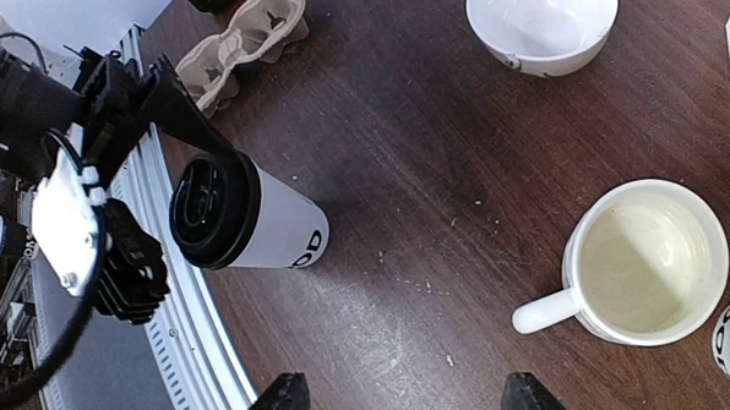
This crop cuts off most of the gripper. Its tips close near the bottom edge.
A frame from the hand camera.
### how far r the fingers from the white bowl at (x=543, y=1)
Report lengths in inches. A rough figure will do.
Around 13 inches to the white bowl at (x=543, y=1).

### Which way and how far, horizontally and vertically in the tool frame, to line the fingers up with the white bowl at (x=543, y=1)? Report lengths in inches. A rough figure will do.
The gripper should go 5 inches right and 4 inches up.

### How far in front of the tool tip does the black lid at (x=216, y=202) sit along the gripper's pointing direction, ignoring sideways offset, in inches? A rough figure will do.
Still 7 inches.

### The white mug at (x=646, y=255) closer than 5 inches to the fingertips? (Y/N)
N

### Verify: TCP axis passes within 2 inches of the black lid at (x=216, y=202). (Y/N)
N

